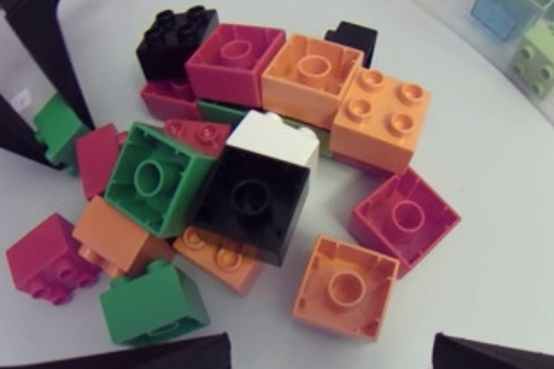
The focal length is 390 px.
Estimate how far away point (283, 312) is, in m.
0.156
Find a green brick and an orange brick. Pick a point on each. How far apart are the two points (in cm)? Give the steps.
Green brick: at (157, 175), depth: about 13.3 cm
Orange brick: at (384, 107), depth: about 14.0 cm
Gap across the image: about 8.7 cm
Depth gap = 14.0 - 13.3 = 0.7 cm
Straight-line distance = sqrt(gap across the image^2 + depth gap^2) = sqrt(8.7^2 + 0.7^2) = 8.7 cm
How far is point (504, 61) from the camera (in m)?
0.200
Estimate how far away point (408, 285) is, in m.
0.165
